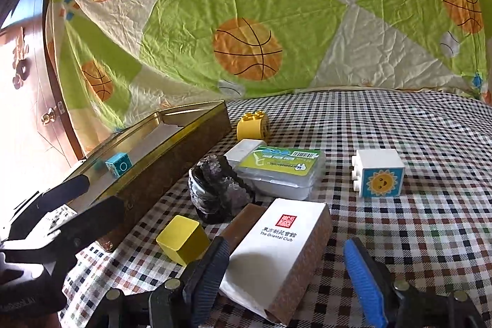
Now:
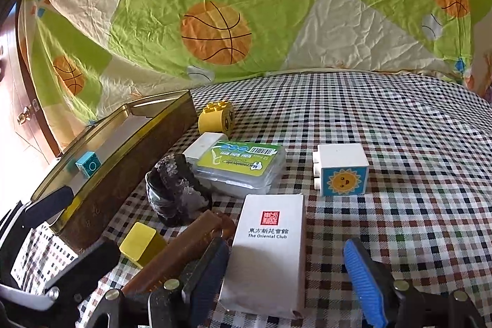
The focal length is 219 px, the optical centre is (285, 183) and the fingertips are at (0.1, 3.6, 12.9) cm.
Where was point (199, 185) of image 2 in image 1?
[243, 183]
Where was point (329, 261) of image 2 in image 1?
[373, 254]
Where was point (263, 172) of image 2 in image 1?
[308, 173]
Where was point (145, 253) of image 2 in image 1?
[186, 245]
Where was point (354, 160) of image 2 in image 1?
[391, 163]
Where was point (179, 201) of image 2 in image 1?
[224, 196]
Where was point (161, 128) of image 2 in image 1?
[195, 136]
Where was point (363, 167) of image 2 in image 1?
[400, 169]
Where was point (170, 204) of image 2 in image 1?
[214, 199]
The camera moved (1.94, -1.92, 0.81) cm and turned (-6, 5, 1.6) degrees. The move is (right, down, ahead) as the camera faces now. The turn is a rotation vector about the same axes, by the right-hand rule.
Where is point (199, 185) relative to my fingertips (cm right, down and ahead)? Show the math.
Match in image 1: (243, 183)
Lens distortion: too large to triangulate
Depth ~ 17.1 cm
Right of the camera ~ -7.1 cm
Down from the camera ~ 0.1 cm
Offset = (right, down, depth) - fingertips = (-7.1, 0.1, 17.1) - (0.1, 3.6, 12.9) = (-7.2, -3.5, 4.2) cm
Between the fingers? no
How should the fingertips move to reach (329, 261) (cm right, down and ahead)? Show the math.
Match in image 1: (373, 254)
Lens distortion: noticeable, but triangulation still works here
With the camera's turn undone = (373, 254) rotated by (6, -5, -1.6) degrees = (351, 226)
Disparity in y = 226 - 261 = -35 px
Pixels from centre = 226 - 183 = 43 px
Depth = (focal length * move down - pixels from centre * move ahead) / disparity = (219 * (-1.92) - 43 * 0.81) / (-35) = (-420.48 - 34.83) / (-35) = -455.31 / (-35) = 13.0 cm
Right of the camera ~ 2.8 cm
Down from the camera ~ 4.9 cm
Offset = (right, down, depth) - fingertips = (2.8, 4.9, 13.0) - (0.1, 3.6, 12.9) = (2.7, 1.3, 0.1) cm
Between the fingers? maybe
